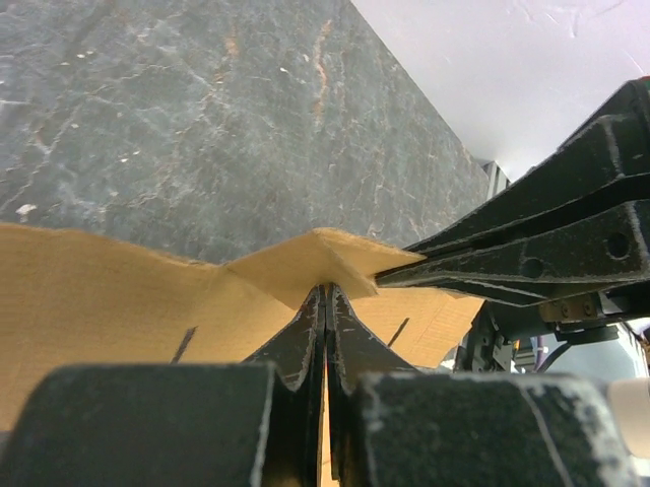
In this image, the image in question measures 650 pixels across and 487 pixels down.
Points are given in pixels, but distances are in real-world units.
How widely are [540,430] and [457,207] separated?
532mm

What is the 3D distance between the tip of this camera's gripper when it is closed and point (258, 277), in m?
0.04

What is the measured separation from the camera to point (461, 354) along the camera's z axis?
0.42 meters

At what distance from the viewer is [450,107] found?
62.0 centimetres

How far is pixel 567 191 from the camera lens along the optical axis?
0.446 ft

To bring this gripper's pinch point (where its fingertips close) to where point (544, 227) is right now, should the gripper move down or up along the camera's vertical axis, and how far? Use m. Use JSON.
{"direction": "up", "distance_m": 0.026}

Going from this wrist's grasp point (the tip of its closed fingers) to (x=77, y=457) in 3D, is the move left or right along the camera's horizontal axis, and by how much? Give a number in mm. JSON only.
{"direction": "left", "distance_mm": 16}

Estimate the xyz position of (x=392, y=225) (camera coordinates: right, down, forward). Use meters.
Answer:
(0.065, -0.020, 0.423)

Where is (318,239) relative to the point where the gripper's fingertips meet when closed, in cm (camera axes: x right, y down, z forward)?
(-0.2, -2.1, -1.4)

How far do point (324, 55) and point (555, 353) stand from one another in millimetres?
409

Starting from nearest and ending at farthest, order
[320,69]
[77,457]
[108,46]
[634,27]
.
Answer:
[77,457], [108,46], [320,69], [634,27]

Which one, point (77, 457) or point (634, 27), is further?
point (634, 27)

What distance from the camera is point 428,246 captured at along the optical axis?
0.590 feet

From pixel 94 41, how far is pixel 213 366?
0.32m

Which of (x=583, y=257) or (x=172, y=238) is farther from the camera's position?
(x=172, y=238)

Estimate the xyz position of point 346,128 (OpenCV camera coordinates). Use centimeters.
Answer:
(1.7, -12.6, 43.0)

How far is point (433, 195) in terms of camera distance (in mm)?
504

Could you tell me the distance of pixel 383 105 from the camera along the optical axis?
501 millimetres

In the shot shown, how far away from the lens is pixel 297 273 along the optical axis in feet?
0.51

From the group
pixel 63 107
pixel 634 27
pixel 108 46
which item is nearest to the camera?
pixel 63 107

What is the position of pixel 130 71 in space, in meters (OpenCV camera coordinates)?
(-0.143, -0.123, 0.281)

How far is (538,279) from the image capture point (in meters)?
0.14

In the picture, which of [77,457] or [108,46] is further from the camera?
[108,46]

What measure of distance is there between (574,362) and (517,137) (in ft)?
1.19

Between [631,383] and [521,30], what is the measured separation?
55.0 centimetres

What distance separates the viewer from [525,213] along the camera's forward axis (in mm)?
149

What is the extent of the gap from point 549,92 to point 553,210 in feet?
1.72
